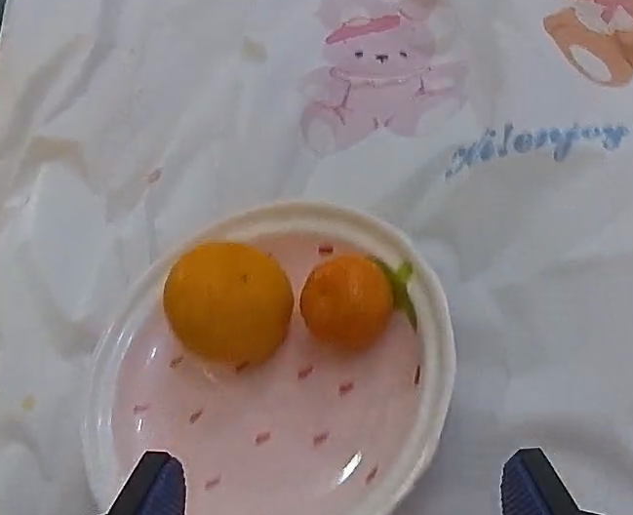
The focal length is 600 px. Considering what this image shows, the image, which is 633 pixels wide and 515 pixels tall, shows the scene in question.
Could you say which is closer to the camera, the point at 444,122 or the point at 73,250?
the point at 444,122

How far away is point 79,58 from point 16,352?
27.4cm

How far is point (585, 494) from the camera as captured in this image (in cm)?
20.1

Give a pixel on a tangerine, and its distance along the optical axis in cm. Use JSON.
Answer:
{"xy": [346, 301], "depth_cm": 26.9}

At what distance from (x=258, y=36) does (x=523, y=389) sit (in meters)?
0.325

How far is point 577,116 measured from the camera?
28.1 cm

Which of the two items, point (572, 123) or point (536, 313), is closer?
point (536, 313)

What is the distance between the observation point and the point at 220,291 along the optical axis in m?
0.281

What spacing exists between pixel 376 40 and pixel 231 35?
0.126 m

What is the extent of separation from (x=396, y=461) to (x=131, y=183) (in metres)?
0.278

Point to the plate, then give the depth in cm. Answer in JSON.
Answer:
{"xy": [416, 428], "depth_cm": 23.8}

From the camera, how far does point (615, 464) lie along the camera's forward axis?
0.656 ft

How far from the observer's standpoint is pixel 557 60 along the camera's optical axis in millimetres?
303

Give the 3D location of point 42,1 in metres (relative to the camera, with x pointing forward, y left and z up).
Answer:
(0.506, 0.267, 0.253)

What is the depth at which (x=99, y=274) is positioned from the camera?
14.87 inches

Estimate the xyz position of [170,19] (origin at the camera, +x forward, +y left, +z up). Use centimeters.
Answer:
(49.9, 13.1, 21.5)

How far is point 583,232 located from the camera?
0.829ft

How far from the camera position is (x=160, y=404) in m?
0.316

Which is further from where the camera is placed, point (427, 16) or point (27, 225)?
point (27, 225)
